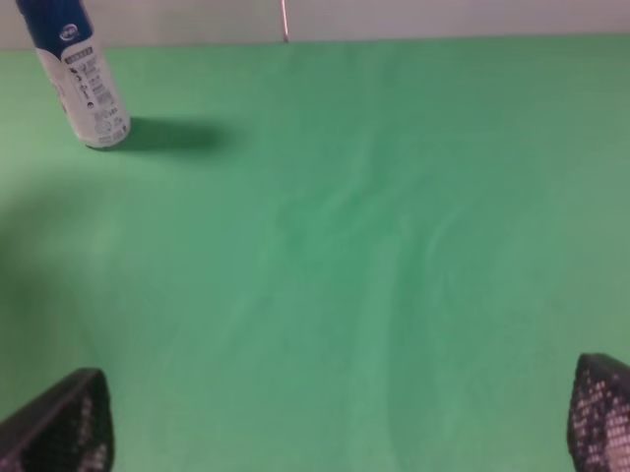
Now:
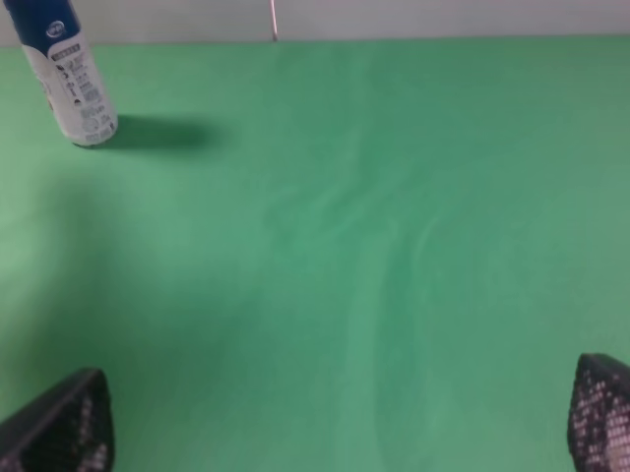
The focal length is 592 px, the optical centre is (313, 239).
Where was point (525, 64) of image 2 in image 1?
[537, 62]
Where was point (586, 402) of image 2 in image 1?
on the gripper
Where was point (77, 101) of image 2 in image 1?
[90, 104]
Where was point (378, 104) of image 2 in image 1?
[389, 104]
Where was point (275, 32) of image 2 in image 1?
[285, 33]
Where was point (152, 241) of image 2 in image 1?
[165, 242]
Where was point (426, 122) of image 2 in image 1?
[438, 121]
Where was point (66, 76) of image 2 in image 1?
[79, 78]
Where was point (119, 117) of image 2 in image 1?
[132, 119]
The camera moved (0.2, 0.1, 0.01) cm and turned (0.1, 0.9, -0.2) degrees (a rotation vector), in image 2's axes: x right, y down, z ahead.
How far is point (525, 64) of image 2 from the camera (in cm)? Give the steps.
Same point in image 1: (537, 62)
Lens distortion: small
With the camera's turn undone = (537, 62) rotated by (-0.1, -0.9, 0.2) degrees = (527, 65)
Parallax in x = 527 − 525 = 2 px, too small to triangulate
Depth ≈ 61.0 cm
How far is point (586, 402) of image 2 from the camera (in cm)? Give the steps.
Same point in image 1: it moves with the camera, so can't triangulate
Depth ≈ 11.8 cm
